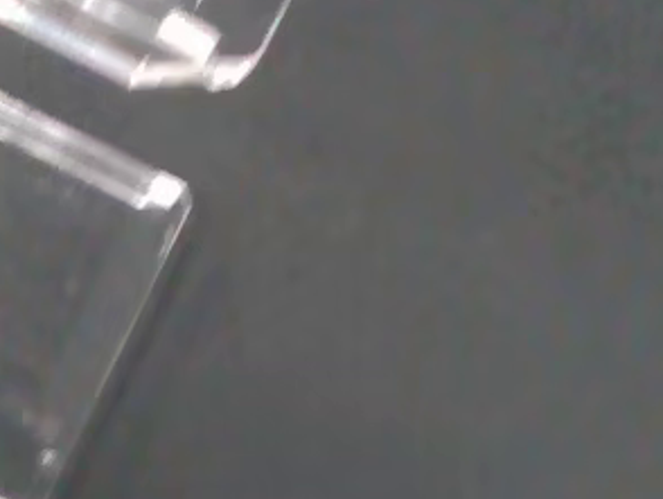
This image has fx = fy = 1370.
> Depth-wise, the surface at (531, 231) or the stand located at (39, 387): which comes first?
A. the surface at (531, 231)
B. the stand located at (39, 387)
B
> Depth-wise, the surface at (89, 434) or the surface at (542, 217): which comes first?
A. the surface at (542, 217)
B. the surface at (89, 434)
B
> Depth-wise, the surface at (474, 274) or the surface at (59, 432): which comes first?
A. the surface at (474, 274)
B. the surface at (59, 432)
B
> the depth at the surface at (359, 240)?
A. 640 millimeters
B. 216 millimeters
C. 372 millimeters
C
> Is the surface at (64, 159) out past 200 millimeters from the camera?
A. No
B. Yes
B
